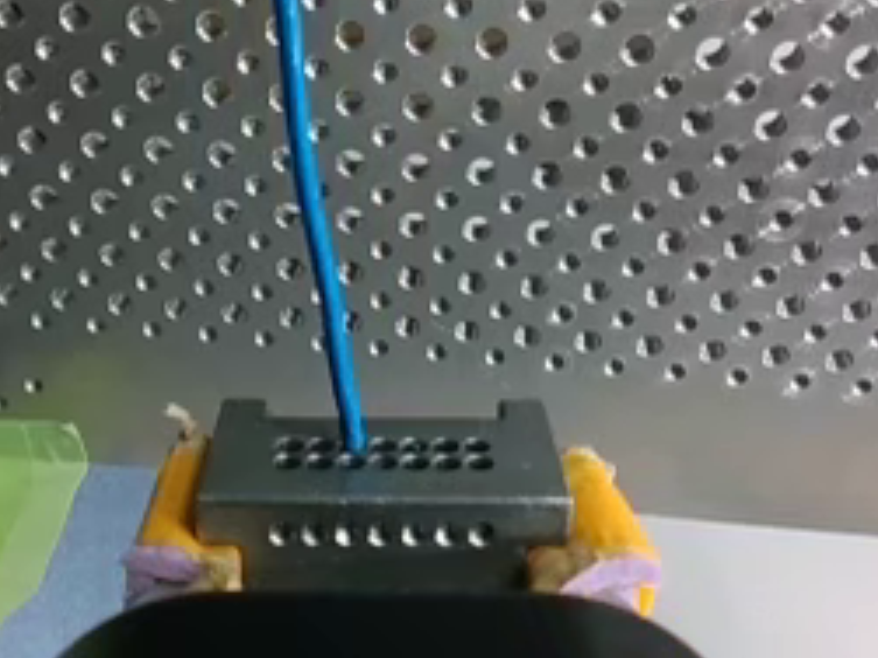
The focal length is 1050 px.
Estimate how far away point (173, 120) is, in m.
0.316
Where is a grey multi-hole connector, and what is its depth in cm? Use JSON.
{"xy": [421, 512], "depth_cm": 12.1}
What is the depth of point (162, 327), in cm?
36.2
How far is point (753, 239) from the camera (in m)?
0.317
